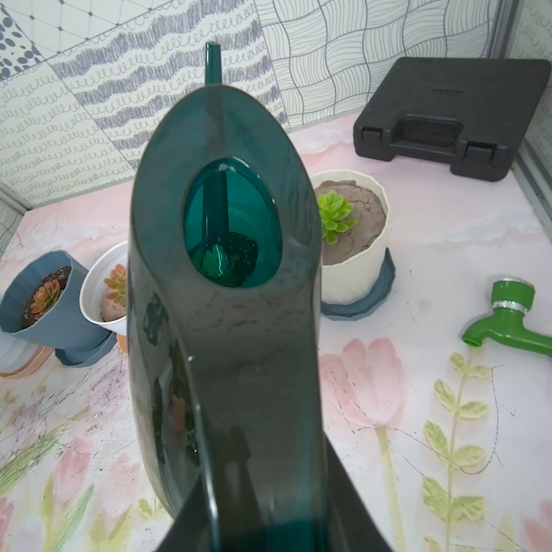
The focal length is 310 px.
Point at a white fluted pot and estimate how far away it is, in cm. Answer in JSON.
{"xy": [356, 273], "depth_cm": 34.2}
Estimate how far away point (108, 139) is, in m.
0.728
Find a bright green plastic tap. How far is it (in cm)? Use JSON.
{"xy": [518, 324], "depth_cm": 33.4}
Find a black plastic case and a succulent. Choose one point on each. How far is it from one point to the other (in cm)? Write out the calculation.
Black plastic case: at (451, 114), depth ≈ 45.8 cm
Succulent: at (335, 215), depth ≈ 35.1 cm
Offset across the image ≈ 25.2 cm
Depth offset = 45.8 - 35.1 = 10.7 cm
Total distance = √(offset across the image² + depth offset²) = √(25.2² + 10.7²) = 27.4 cm
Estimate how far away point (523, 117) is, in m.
0.417
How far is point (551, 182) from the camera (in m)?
0.462
